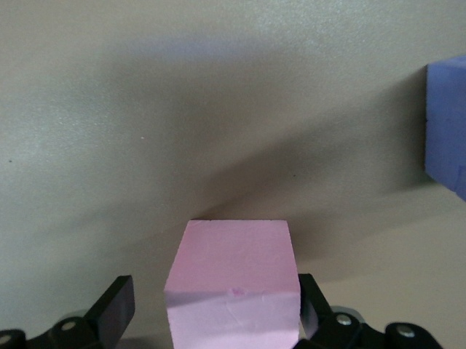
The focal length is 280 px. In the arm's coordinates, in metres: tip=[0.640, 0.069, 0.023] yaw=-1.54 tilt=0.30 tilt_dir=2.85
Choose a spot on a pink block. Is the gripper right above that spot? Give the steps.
Pink block: pixel (233, 281)
Where the gripper would land: (216, 278)
Error right in the picture ≈ 0.013 m
Error up in the picture ≈ 0.025 m
Picture right, in the arm's axes = (cos(yaw), sin(yaw)) = (cos(-1.54), sin(-1.54)) = (0.031, -1.000)
Picture up, in the arm's axes = (-sin(yaw), cos(yaw)) = (1.000, 0.031)
Move = error right × picture right + error up × picture up = 0.013 × (0.031, -1.000) + 0.025 × (1.000, 0.031) = (0.025, -0.012) m
New position = tip + move = (0.640, 0.069) + (0.025, -0.012) = (0.665, 0.057) m
Length of the move = √(0.025² + (-0.012)²) = 0.028 m
Lined up (within 0.02 m)? 0.028 ≥ 0.02, so no
